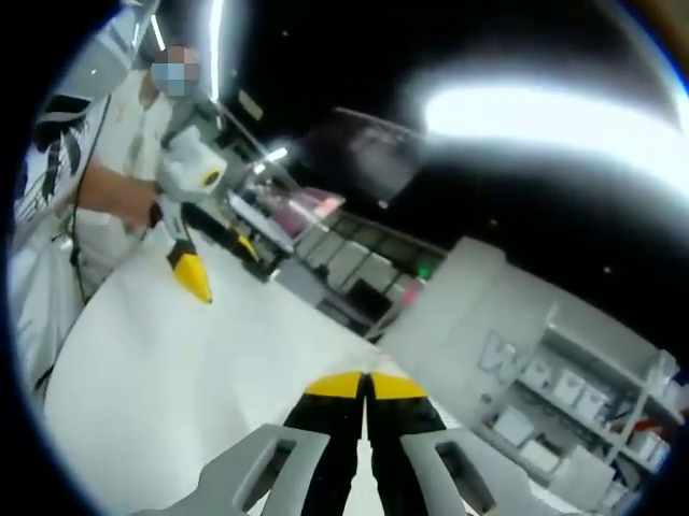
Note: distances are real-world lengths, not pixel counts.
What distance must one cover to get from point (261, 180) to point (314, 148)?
4.72 m

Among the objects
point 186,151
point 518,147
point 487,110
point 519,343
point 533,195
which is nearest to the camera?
point 186,151

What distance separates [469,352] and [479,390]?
1.804 ft

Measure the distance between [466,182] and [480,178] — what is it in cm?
24.4

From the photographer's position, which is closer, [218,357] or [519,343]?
[218,357]

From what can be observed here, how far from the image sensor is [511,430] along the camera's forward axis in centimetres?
146.9

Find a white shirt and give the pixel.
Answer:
[102,140]

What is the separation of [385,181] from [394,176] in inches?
1.34

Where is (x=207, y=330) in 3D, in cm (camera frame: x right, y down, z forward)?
(-19.3, 7.9, 23.2)

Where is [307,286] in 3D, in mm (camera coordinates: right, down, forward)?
(-600, 210, 2521)

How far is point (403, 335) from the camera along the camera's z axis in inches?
120.90

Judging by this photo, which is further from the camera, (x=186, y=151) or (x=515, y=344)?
(x=515, y=344)

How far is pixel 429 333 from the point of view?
116.09 inches

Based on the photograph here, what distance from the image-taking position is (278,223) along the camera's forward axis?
0.87 m

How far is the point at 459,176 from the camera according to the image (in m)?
2.65

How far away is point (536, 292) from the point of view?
8.154 ft

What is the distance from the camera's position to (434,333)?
2923mm

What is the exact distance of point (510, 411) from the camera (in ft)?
5.23
